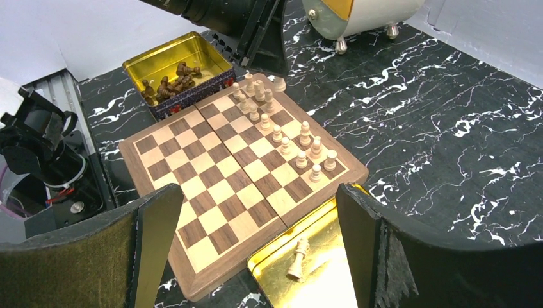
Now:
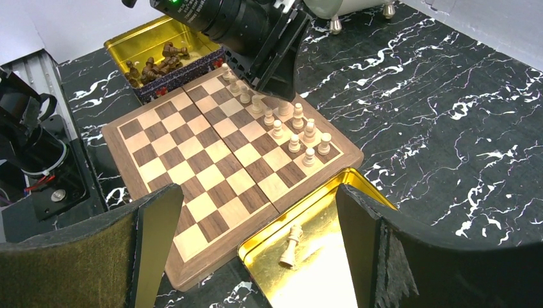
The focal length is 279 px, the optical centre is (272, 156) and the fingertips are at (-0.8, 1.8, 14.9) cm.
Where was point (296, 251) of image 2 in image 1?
[302, 264]
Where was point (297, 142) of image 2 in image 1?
[304, 158]
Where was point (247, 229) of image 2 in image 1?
[256, 242]
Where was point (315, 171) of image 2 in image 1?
[321, 187]
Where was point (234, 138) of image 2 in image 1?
[244, 154]
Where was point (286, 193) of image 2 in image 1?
[293, 207]
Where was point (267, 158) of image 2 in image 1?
[275, 173]
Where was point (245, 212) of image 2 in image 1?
[254, 225]
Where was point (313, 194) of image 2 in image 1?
[319, 208]
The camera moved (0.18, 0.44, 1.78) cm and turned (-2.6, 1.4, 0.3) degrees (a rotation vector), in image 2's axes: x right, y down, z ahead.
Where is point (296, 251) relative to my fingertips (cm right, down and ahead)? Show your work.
Same point in image 1: (302, 264)
Lens distortion: small
Corrected for the turn = (302, 264) rotated by (2.6, -1.4, -0.3) degrees = (295, 249)
Shift in y = 249 - 251 = -2 px, too small to triangulate
Estimated depth ~ 33.2 cm
Right of the camera = (x - centre x) * depth / focal length = (296 - 272) * 33.2 / 279 = 2.9 cm
Down from the camera = (y - centre y) * depth / focal length = (251 - 156) * 33.2 / 279 = 11.3 cm
From the fingertips = (right, down, depth) - fingertips = (2.9, 11.3, 33.2) - (-0.8, 1.8, 14.9) = (3.7, 9.5, 18.3) cm
Would the fingertips close on that exact spot? no
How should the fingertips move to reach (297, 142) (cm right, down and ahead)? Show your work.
Same point in image 1: (304, 158)
Lens distortion: small
Corrected for the turn = (304, 158) rotated by (2.6, -1.4, -0.3) degrees = (297, 145)
Shift in y = 145 - 142 = 3 px, too small to triangulate
Estimated depth ~ 37.0 cm
Right of the camera ~ 3.4 cm
Down from the camera ~ -2.0 cm
From the fingertips = (right, down, depth) - fingertips = (3.4, -2.0, 37.0) - (-0.8, 1.8, 14.9) = (4.2, -3.8, 22.1) cm
Would the fingertips close on that exact spot? no
